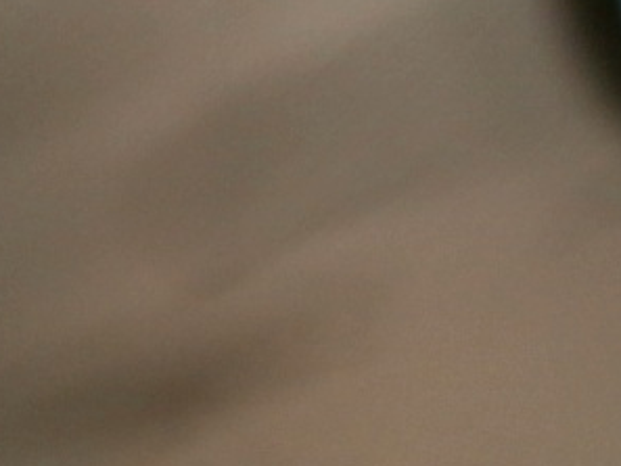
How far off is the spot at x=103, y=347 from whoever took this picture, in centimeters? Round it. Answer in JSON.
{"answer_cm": 22}

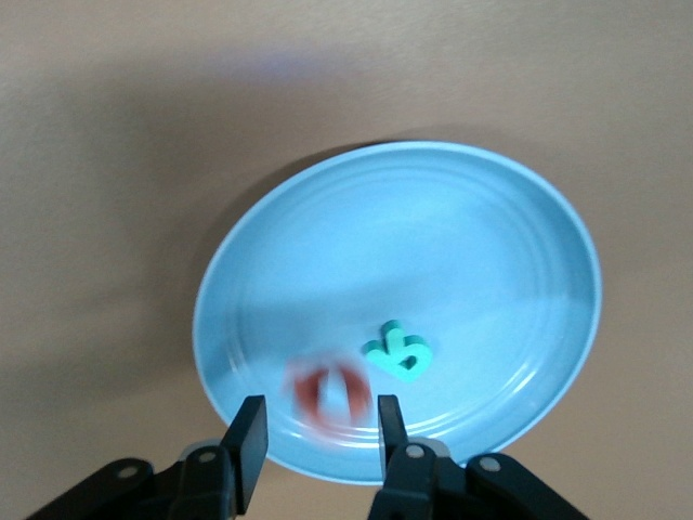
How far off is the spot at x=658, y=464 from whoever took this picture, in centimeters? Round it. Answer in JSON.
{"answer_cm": 30}

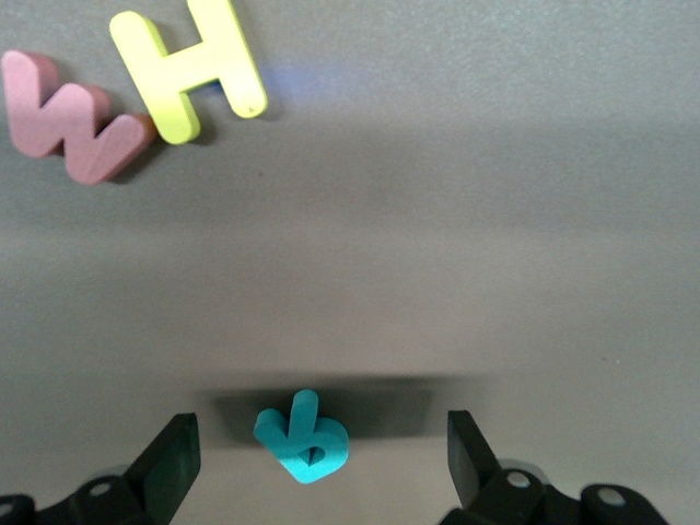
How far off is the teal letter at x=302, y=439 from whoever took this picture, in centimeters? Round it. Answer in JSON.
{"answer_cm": 15}

